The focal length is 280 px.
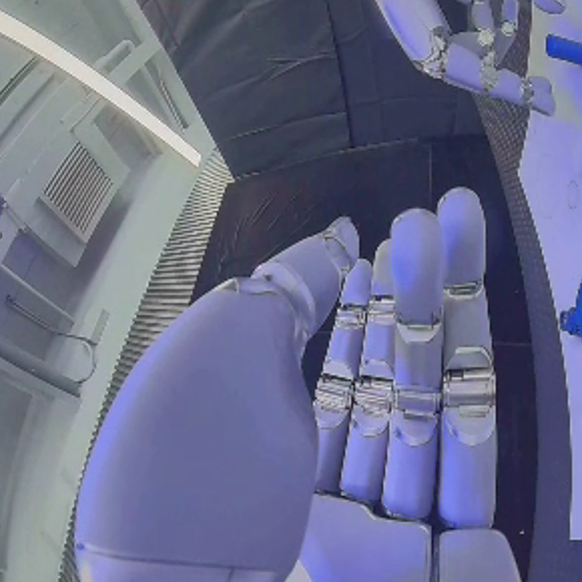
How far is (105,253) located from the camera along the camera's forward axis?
1.719 metres

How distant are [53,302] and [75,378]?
58.8 centimetres

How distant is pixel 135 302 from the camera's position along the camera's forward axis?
1.405 m

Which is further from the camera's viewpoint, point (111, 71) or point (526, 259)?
point (111, 71)

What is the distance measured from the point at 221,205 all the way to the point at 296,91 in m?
0.624

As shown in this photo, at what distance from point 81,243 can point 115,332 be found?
24.70 inches

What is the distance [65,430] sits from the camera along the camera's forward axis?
1.161m

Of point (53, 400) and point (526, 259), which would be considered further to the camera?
point (53, 400)

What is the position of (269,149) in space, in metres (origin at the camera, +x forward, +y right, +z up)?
(1.422, -0.113, 0.620)

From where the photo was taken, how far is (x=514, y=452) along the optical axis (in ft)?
1.613

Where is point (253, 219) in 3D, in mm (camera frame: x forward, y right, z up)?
(1295, -178, 278)

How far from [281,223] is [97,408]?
1.225 metres

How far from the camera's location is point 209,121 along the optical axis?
4.551 ft

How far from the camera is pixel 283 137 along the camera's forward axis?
1.364 m

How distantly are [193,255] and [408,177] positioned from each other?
1.077 meters

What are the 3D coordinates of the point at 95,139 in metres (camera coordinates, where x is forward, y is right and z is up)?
(1.468, -1.293, 0.855)

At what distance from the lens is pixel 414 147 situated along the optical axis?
1154 millimetres

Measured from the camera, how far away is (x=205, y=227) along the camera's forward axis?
4.784ft

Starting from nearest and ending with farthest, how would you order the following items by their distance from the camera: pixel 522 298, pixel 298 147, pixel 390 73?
pixel 522 298, pixel 390 73, pixel 298 147

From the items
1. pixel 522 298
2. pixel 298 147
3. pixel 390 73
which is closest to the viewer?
pixel 522 298

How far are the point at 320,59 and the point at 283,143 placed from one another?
404mm

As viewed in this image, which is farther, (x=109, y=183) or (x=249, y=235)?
(x=109, y=183)

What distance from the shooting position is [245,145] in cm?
143.7
